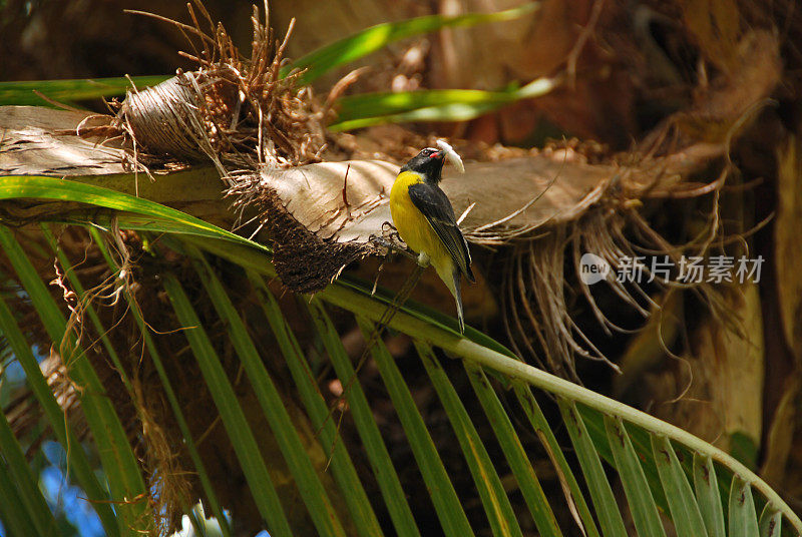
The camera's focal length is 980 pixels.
Input: Need depth of the bananaquit @ column 430, row 219 from the camera.
Output: 53.0 cm
